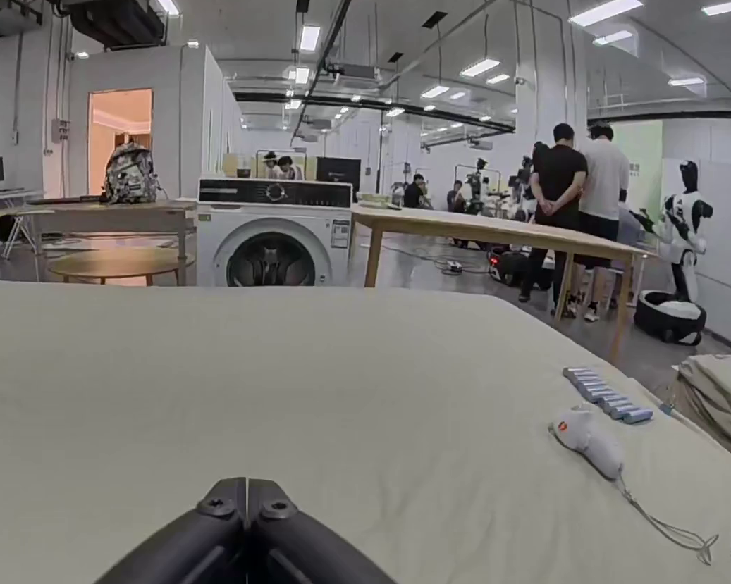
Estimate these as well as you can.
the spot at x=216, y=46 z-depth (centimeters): 729.5
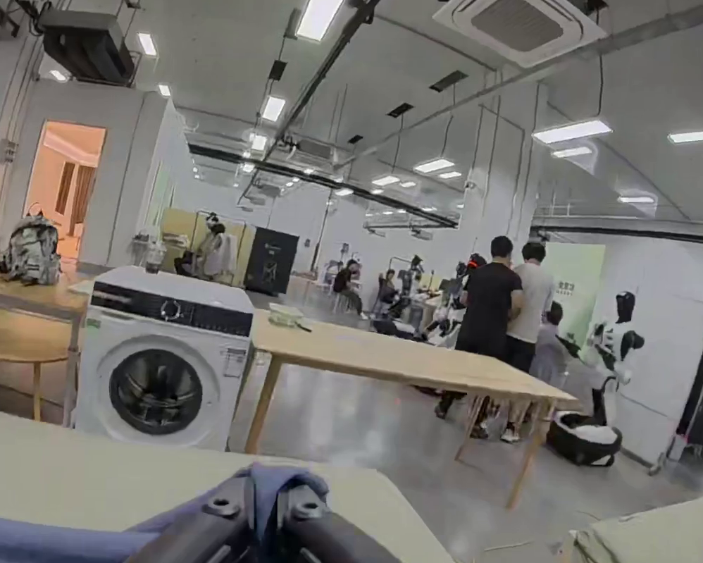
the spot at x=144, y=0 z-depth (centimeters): 540.1
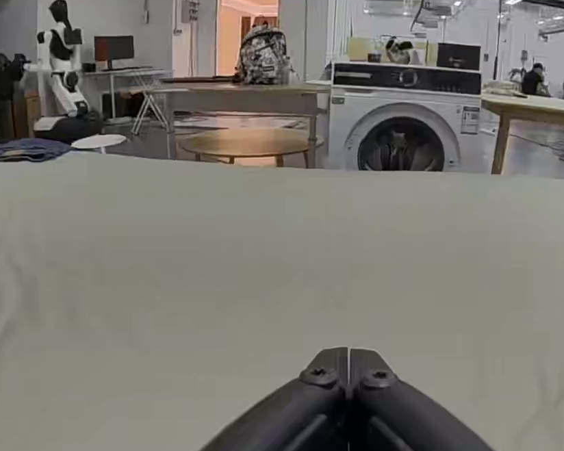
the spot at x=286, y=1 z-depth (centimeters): 575.1
